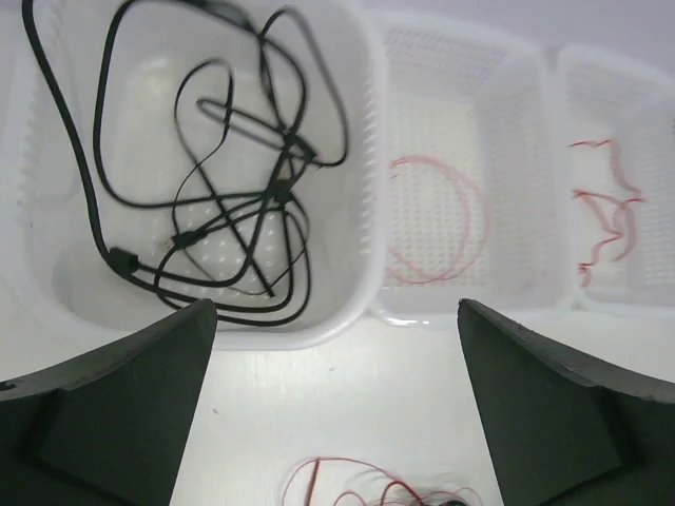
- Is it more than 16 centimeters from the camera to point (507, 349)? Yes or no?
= No
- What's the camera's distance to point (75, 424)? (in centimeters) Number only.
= 7.1
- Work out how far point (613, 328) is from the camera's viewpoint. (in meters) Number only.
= 0.625
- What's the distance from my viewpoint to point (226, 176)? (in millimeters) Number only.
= 470
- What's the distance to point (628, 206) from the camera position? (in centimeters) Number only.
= 64.9
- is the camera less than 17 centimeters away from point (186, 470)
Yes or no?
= No
